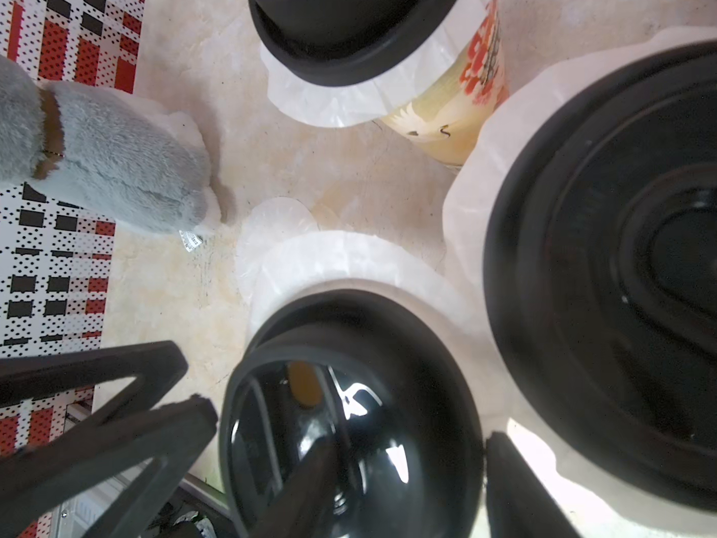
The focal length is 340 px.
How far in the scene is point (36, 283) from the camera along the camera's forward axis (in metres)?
0.511

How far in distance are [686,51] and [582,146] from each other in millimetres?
30

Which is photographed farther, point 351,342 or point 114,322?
point 114,322

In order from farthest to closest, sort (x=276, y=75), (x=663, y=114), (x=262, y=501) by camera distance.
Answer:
(x=276, y=75) > (x=262, y=501) > (x=663, y=114)

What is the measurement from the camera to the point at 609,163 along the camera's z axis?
0.063 m

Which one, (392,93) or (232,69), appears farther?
(232,69)

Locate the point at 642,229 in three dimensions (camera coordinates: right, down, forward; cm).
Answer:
(5.6, -0.7, 5.9)

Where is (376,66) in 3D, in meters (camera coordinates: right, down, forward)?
(0.007, -0.062, 0.113)

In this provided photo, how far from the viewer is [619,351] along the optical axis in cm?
6.0

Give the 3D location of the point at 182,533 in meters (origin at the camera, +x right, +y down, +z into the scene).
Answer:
(-0.171, 0.245, 0.370)

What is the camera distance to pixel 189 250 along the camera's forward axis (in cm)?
43.9

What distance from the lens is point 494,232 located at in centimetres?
8.4

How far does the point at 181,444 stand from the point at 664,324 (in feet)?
0.437

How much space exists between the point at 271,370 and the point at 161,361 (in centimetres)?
6.2

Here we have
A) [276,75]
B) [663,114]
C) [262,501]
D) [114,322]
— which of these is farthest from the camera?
[114,322]

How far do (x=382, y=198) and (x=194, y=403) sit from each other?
22.4 centimetres

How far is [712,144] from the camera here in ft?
0.177

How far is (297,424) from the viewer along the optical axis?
0.356ft

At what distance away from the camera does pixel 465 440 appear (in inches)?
3.52

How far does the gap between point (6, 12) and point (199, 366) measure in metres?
0.443

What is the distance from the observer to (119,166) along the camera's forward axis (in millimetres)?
356

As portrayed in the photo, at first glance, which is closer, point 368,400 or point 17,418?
point 368,400
